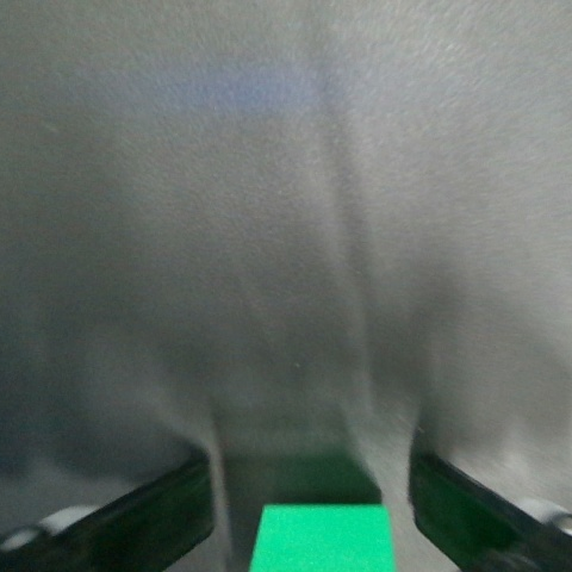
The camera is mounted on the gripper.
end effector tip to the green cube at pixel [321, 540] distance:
2.0 inches
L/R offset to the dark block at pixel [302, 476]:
Left by 0.1 inches
